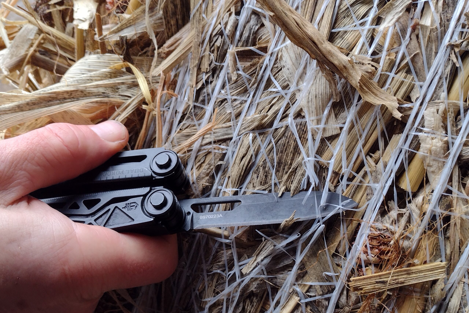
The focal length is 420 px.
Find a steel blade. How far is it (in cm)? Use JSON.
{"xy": [267, 208], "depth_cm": 19.6}
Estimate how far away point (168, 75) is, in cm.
23.2
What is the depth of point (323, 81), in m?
0.195
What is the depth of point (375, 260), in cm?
18.2
